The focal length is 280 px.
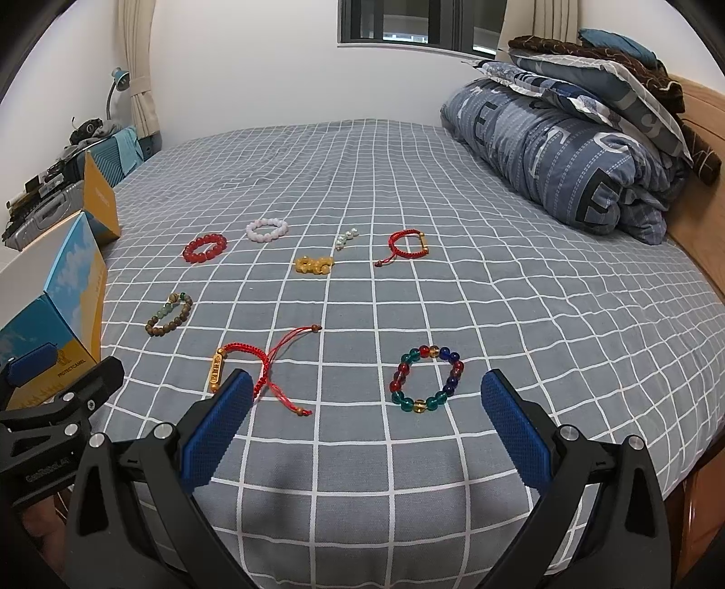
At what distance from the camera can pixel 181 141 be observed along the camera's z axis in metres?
1.02

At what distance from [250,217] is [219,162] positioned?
58.7 cm

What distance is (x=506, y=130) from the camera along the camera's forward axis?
0.58 m

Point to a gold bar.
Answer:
(217,369)

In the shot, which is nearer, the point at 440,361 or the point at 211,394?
the point at 211,394

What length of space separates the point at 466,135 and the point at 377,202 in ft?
1.98

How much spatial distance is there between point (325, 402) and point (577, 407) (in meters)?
0.22

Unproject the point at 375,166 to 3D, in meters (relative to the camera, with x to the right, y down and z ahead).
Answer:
(0.015, -0.362, 0.727)

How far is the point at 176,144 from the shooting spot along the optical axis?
99.1cm

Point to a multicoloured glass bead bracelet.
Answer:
(426, 379)

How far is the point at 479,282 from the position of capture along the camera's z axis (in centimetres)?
31.4

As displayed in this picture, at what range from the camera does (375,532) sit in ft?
0.40

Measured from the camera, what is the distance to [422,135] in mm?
944

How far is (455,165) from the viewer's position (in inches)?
30.80

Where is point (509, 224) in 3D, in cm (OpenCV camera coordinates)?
(24.9, -12.6, 44.5)

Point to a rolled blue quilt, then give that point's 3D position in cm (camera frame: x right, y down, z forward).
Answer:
[557,153], at (38.5, -29.1, 42.4)

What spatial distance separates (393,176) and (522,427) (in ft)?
2.25

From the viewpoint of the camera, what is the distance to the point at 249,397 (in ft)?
0.34

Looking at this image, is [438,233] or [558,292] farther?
[438,233]

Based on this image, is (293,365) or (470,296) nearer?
(293,365)
